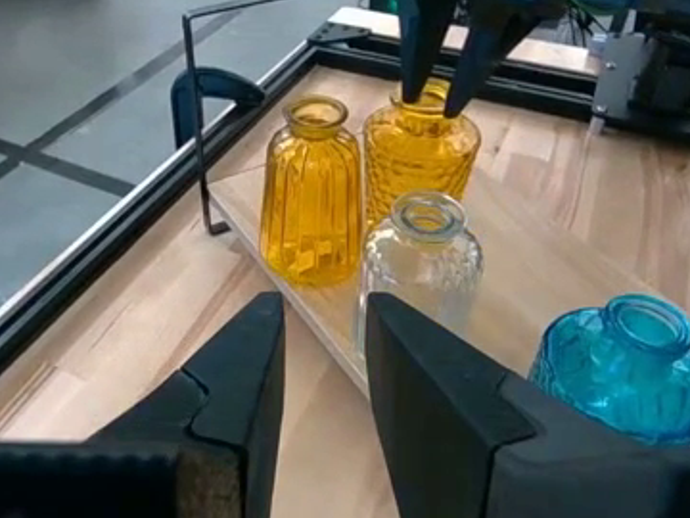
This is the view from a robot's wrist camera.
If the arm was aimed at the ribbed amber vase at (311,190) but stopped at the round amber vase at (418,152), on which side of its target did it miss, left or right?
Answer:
right
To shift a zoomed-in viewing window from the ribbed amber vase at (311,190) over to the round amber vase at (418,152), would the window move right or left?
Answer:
right
